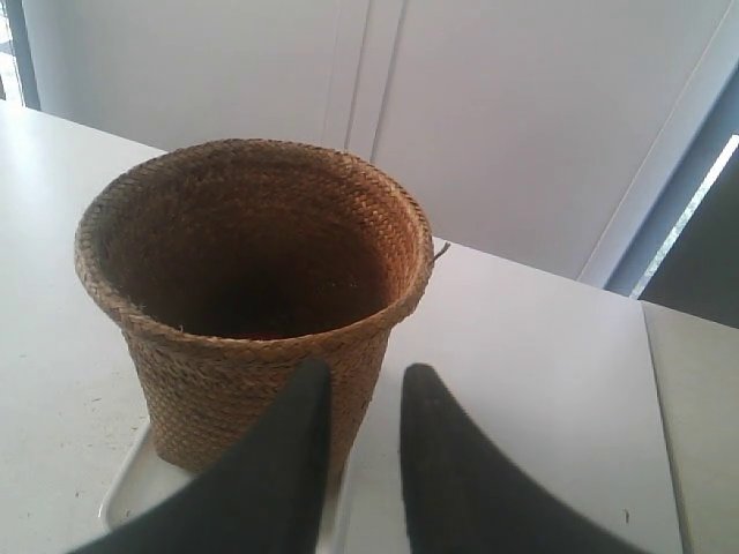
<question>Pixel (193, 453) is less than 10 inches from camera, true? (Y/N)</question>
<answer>N.</answer>
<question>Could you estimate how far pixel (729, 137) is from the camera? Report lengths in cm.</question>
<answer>Around 98.8 centimetres.</answer>
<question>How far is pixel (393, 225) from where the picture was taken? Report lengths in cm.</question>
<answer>Around 49.9 centimetres.</answer>
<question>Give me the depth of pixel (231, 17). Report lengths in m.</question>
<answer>Around 1.137 metres.</answer>
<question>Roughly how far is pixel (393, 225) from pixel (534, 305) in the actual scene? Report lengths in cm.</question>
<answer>Around 37.1 centimetres.</answer>
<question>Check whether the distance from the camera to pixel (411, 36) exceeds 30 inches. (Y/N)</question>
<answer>Y.</answer>
